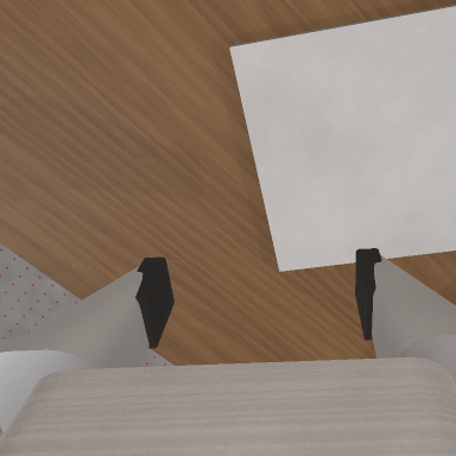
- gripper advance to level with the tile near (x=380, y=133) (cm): 4.6
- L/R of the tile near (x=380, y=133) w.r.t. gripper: right
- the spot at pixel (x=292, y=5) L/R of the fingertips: right
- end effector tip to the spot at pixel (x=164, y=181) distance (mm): 75
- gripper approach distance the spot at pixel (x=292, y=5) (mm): 54
